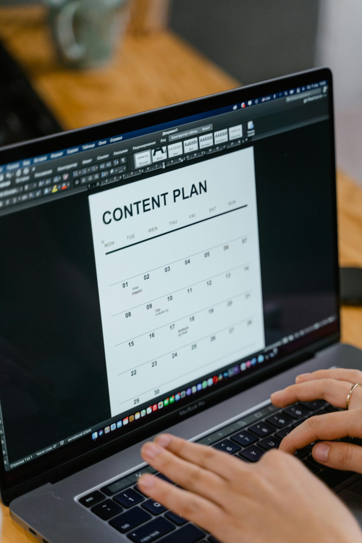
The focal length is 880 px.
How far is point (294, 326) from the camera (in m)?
0.674
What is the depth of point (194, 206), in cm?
58.8
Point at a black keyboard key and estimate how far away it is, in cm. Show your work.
Position in the image: (130, 519)
Edges: (112, 525), (148, 513)
Size in pixels = √((148 - 112)² + (525 - 513)²) = 38 px
True size ≈ 2.4 cm
Distance from the camera = focal length · true size / size in pixels = 880 · 2.4 / 38 = 55.6 cm
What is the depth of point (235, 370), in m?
0.643
